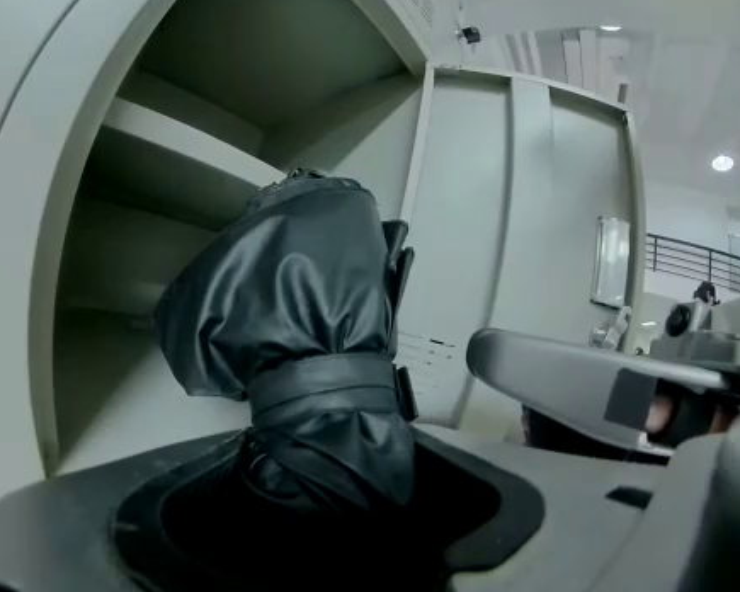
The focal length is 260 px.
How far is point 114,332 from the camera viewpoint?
243 mm

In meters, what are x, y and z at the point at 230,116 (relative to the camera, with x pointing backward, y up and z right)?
(-0.420, 0.379, -0.273)

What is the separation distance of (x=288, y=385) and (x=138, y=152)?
19.2 cm

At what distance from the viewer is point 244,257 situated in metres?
0.092

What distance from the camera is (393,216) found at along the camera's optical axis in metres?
0.270

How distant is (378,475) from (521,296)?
8.32 inches

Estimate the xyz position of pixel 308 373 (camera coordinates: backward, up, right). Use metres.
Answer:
(-0.089, -0.028, -0.022)

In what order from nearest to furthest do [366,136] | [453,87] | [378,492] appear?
1. [378,492]
2. [453,87]
3. [366,136]

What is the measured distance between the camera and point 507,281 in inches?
9.02

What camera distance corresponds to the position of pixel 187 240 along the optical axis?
412 mm

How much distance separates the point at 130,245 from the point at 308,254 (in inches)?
17.98

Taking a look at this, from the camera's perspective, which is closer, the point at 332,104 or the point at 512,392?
the point at 512,392

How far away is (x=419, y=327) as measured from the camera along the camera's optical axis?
0.252 meters

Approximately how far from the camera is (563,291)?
0.740 ft

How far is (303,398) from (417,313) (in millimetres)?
182

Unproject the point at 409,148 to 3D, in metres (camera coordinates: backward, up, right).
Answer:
(-0.273, 0.166, 0.048)

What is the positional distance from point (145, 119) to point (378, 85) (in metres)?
0.327

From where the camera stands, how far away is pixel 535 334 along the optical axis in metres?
0.226

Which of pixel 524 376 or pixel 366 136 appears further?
pixel 366 136

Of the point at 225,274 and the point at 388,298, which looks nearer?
the point at 225,274

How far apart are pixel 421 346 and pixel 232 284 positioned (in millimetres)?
198

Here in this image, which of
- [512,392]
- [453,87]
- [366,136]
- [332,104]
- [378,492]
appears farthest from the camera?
[332,104]

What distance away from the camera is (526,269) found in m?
0.228
